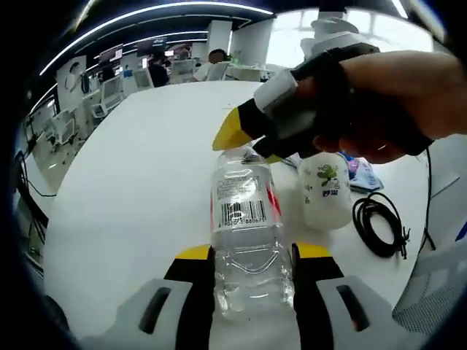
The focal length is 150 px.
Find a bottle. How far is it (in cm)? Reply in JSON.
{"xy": [253, 266], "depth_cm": 8.6}
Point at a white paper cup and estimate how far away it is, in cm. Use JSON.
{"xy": [323, 173], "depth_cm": 15.2}
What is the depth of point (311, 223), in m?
0.15
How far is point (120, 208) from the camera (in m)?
0.15
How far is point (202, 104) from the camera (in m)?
0.44
